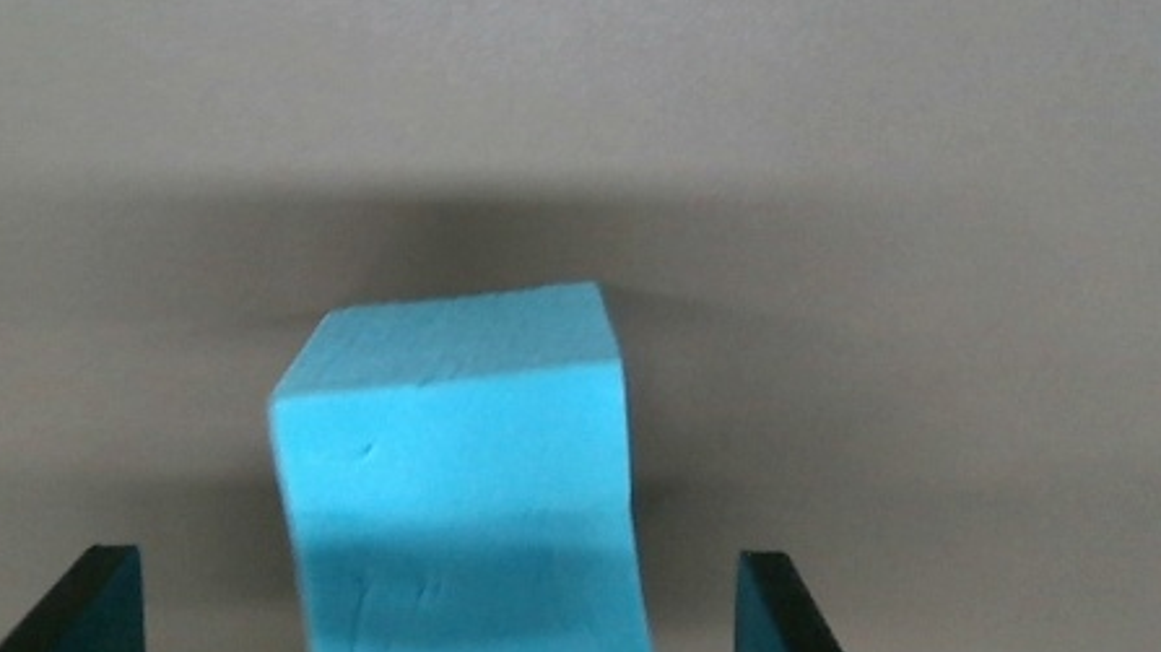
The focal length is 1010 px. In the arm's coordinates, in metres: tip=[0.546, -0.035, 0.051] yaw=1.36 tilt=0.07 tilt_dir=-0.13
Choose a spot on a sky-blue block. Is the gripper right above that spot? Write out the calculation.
Sky-blue block: pixel (450, 429)
Going straight down, the gripper lands at: (443, 572)
Offset right in the picture ≈ 0.001 m
Offset up in the picture ≈ 0.024 m
Picture right, in the arm's axes = (cos(yaw), sin(yaw)) = (cos(1.36), sin(1.36)) = (0.209, 0.978)
Picture up, in the arm's axes = (-sin(yaw), cos(yaw)) = (-0.978, 0.209)
Move = offset right * picture right + offset up * picture up = 0.001 * (0.209, 0.978) + 0.024 * (-0.978, 0.209) = (-0.023, 0.006) m
Target = tip + move = (0.546, -0.035) + (-0.023, 0.006) = (0.523, -0.029) m
Length of the move = sqrt((-0.023)^2 + 0.006^2) = 0.024 m
Lined up (within 0.02 m)? 0.024 >= 0.02, so no
